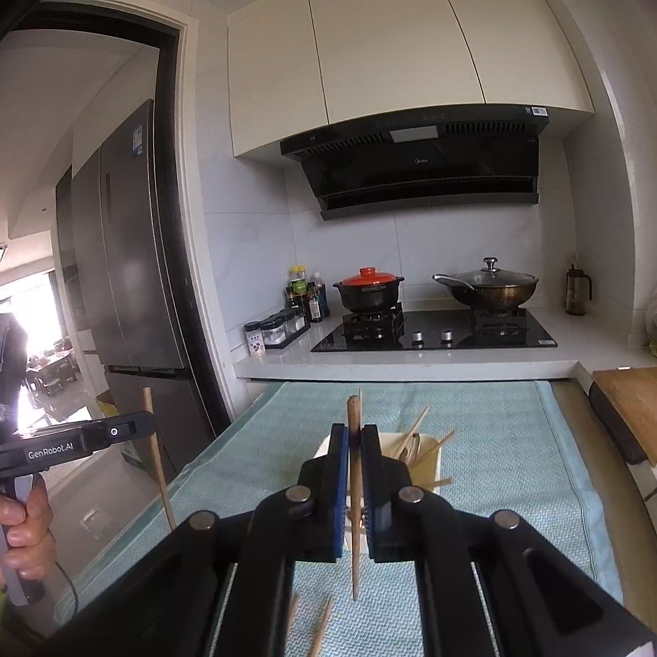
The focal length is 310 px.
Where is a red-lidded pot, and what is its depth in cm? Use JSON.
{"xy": [372, 290], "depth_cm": 101.2}
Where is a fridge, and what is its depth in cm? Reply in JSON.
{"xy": [134, 313], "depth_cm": 101.5}
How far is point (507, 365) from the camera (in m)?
0.713
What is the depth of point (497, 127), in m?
0.731
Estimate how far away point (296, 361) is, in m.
0.933
